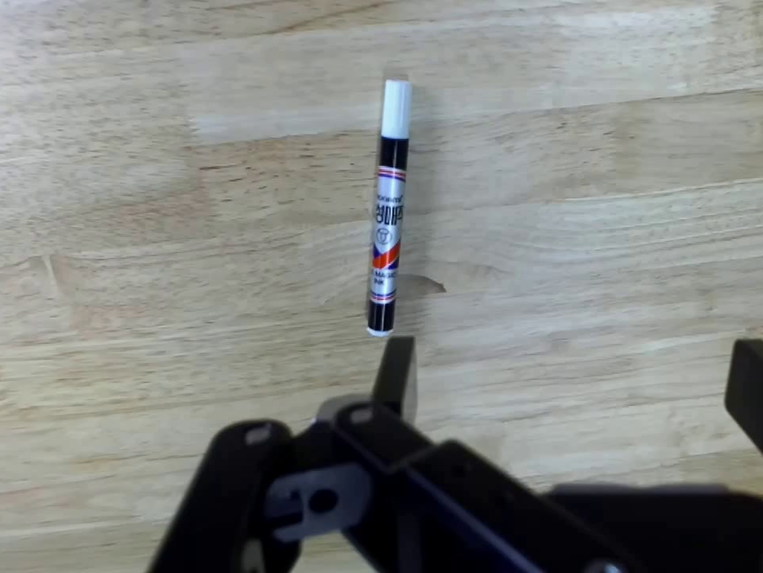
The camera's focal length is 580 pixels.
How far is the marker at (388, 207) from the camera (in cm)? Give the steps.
Actual span ≈ 14.6 cm
Endpoints: (378, 336), (398, 79)
Span in the image = √((398 − 378)² + (336 − 79)²) = 258 px
Depth = focal length × actual span / span in the image = 580 × 14.6 / 258 = 32.8 cm
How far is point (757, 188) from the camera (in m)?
0.35
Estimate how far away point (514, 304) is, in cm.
36.7
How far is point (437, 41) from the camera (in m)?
0.30
